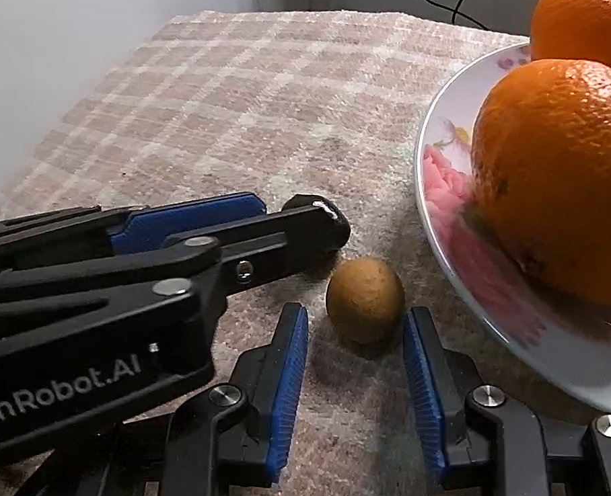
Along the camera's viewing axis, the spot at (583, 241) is 77 millimetres out.
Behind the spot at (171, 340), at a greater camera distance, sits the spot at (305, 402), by 66 millimetres.
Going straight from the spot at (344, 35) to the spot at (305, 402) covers 230 millimetres.
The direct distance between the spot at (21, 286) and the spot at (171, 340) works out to 38 millimetres.
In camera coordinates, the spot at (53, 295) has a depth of 72 millimetres.
